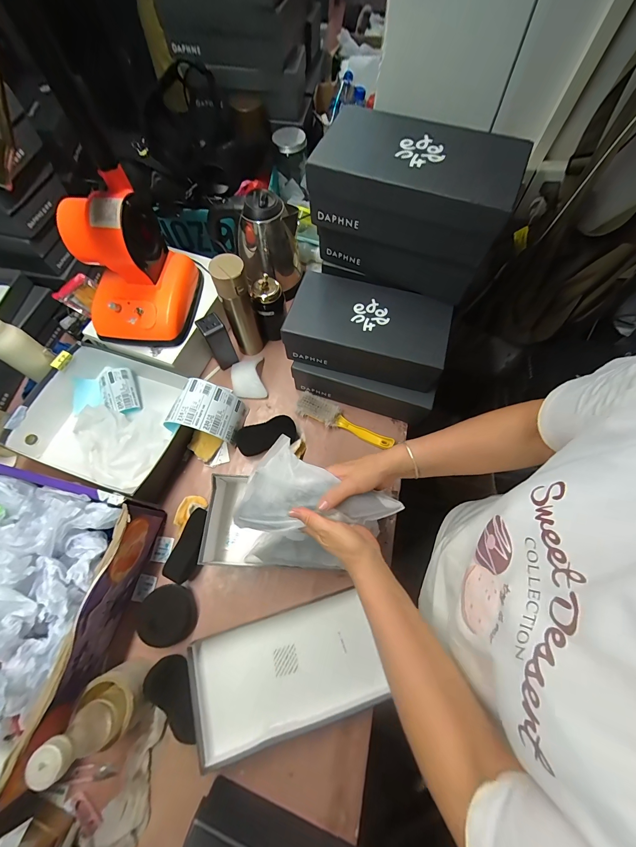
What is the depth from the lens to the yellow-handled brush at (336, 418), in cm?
67.6
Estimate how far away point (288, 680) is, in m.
0.499
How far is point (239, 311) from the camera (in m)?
0.633
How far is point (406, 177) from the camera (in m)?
0.430
